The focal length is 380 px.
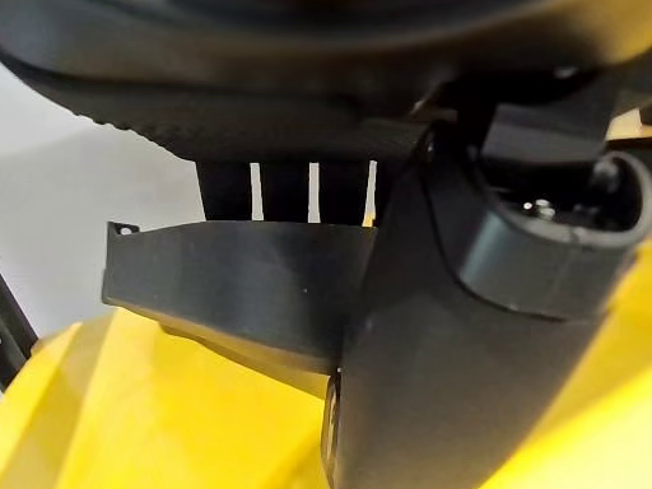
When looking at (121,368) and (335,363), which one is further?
(121,368)

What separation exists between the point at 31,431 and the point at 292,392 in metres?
0.11

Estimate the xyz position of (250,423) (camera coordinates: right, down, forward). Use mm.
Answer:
(-25, 59, 127)

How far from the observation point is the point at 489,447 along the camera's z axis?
0.07 metres

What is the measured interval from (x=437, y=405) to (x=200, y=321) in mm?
59

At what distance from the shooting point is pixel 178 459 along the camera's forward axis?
0.432 ft

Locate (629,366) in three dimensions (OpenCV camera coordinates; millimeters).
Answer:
(72, 29, 94)

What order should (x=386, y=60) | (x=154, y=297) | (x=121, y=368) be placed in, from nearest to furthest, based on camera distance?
(x=386, y=60)
(x=154, y=297)
(x=121, y=368)

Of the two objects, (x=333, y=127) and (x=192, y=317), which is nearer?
(x=333, y=127)

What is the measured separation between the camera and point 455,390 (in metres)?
0.06

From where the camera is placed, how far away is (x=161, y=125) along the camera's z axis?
0.07m

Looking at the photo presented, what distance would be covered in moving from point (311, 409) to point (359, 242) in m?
0.07

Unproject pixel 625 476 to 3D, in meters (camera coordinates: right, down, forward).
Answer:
(0.054, 0.042, 0.071)

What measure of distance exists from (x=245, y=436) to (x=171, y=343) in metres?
0.06

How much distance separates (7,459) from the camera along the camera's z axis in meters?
0.15

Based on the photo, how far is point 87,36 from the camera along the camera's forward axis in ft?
0.17

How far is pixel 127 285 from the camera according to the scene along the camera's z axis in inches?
4.61

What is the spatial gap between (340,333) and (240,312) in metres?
0.03

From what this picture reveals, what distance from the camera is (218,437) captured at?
12.8 centimetres

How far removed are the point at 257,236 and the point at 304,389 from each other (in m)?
0.05

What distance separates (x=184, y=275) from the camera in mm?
101

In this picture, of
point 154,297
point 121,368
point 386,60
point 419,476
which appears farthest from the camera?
point 121,368

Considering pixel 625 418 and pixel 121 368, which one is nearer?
pixel 625 418
